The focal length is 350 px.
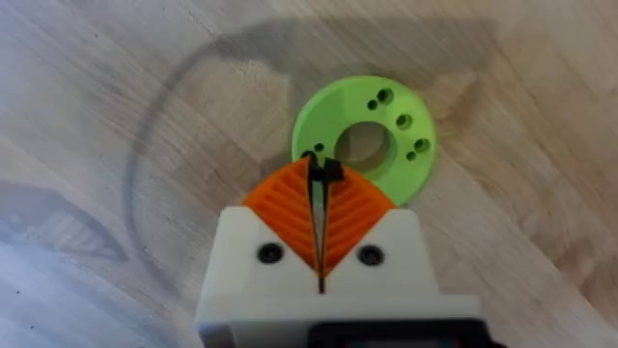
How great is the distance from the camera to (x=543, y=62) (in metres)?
0.224

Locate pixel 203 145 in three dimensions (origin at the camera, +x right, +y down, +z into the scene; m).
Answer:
(-0.069, -0.015, 0.221)

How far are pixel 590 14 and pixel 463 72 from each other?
86mm

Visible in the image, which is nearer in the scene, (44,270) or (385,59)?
(385,59)

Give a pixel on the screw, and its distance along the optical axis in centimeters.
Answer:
(323, 173), 18.7 centimeters

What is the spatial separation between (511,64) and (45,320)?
14.07 inches

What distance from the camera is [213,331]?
10.8cm

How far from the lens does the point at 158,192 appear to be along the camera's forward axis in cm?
22.7

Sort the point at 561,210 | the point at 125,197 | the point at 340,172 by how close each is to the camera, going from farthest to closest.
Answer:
the point at 561,210
the point at 125,197
the point at 340,172

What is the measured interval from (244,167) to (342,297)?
5.30 inches

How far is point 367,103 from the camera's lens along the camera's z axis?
0.212 meters

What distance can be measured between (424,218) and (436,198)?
17 mm

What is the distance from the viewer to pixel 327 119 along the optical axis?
0.206 m

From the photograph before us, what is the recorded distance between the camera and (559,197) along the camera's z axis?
9.81 inches

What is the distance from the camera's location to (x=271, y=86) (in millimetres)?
215

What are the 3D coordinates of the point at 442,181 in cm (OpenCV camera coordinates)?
(8.8, 0.8, 23.9)

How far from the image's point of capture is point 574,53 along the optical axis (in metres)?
0.224
